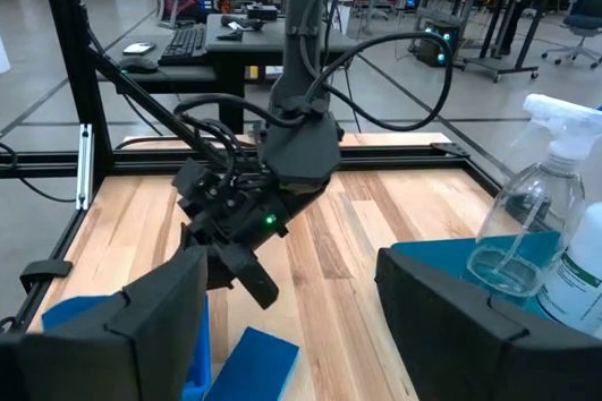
To touch the blue sponge, the robot must shift its gripper 1 cm to the left, 24 cm down and 20 cm forward.
To touch the white bottle at <579, 295>, the robot must shift its gripper 32 cm to the right, 17 cm down and 22 cm forward.
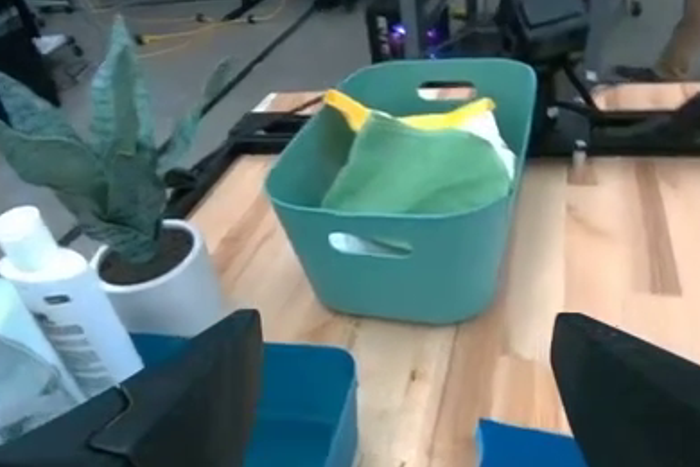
To touch the blue tray at <304, 439>, the robot must shift its gripper 5 cm to the left, 21 cm down and 23 cm forward.
